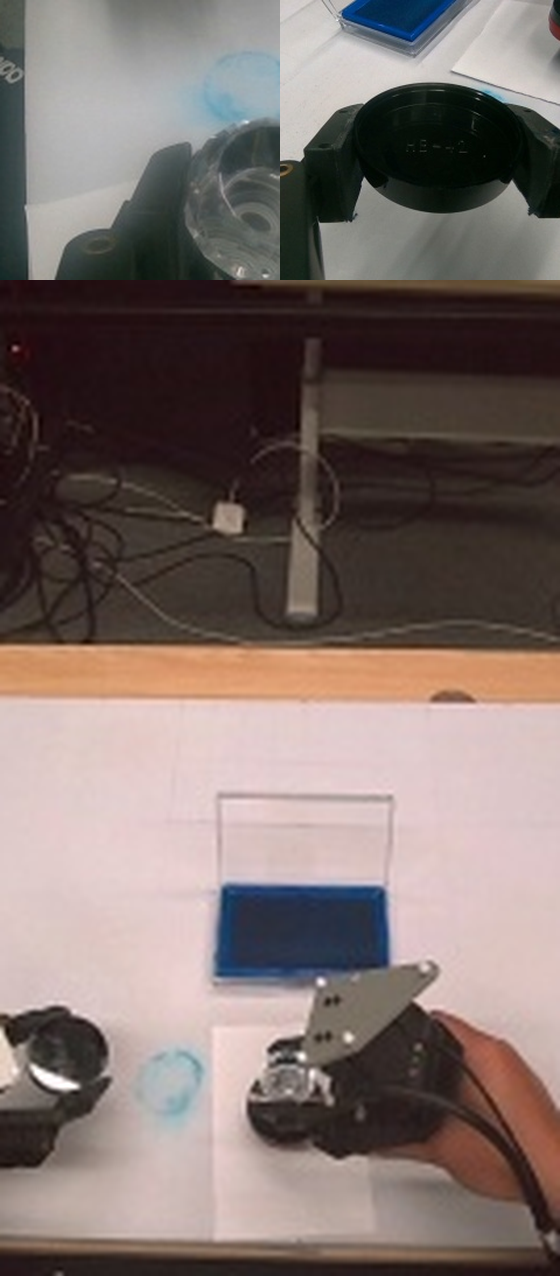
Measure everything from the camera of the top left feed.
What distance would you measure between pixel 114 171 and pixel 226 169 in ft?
0.326

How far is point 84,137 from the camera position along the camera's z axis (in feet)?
0.628

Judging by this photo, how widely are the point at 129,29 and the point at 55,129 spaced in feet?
0.218

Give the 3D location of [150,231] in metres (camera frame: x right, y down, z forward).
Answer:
(0.002, 0.017, 0.076)

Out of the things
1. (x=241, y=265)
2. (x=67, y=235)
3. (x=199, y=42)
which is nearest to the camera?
(x=241, y=265)

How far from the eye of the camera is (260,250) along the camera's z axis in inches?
2.95

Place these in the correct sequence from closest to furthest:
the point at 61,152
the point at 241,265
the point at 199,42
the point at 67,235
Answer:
1. the point at 241,265
2. the point at 67,235
3. the point at 61,152
4. the point at 199,42

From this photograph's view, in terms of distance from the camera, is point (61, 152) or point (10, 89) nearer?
point (61, 152)

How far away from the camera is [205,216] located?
0.081m

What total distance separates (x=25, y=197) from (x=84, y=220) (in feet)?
0.108

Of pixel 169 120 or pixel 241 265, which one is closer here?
pixel 241 265

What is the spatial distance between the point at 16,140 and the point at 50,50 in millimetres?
48

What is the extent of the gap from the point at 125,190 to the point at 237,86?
7.2 cm

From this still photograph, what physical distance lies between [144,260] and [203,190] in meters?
0.019

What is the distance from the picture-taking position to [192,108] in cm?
19.1

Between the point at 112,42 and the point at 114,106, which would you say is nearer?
the point at 114,106

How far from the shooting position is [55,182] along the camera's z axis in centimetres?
18.2

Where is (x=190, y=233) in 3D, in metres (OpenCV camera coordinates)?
(0.010, 0.019, 0.083)

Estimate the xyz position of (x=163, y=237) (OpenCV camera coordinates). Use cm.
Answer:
(0.4, 1.8, 7.5)

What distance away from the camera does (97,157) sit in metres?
0.185

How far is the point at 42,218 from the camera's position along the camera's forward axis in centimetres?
17.4

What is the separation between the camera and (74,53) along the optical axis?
0.711 feet

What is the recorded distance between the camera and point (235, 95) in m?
0.191
